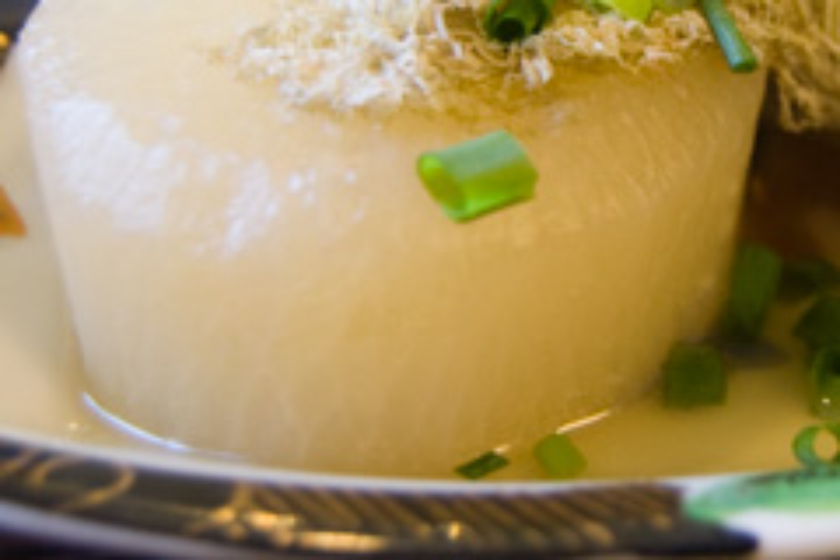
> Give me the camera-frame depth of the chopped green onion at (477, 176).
Maybe 19 cm.
